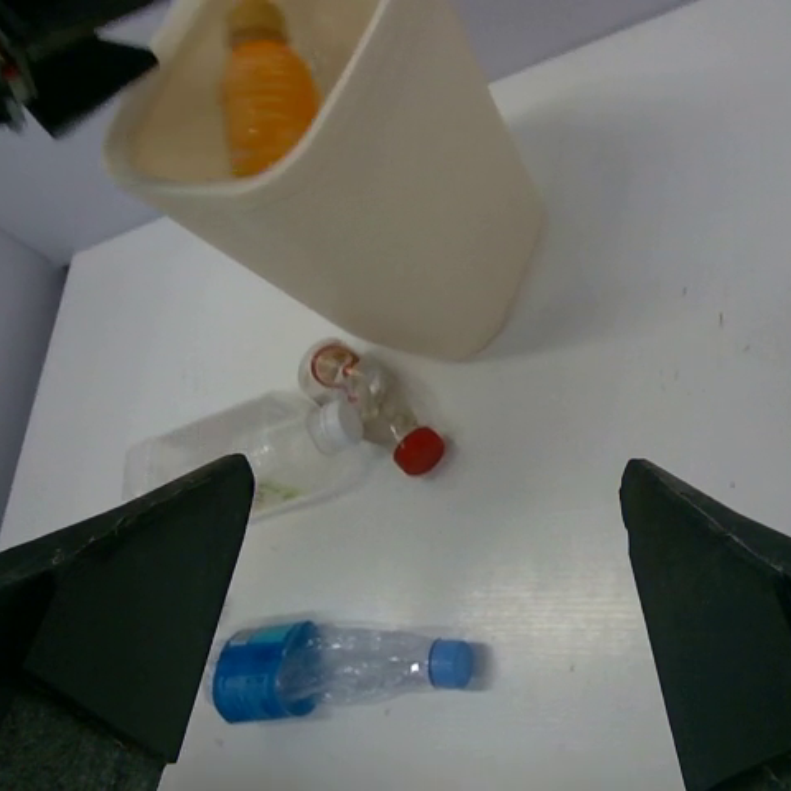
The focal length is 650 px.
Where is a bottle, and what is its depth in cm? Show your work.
Location: (276, 671)
Endpoints: (334, 626), (347, 704)
Size in pixels = √((347 - 334)² + (704 - 626)²) = 79 px
Physical size ≈ 5.8 cm
Depth = focal length · physical size / size in pixels = 650 · 5.8 / 79 = 47.7 cm
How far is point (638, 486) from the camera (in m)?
0.14
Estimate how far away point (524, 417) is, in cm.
50.7
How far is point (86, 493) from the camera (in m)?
0.71
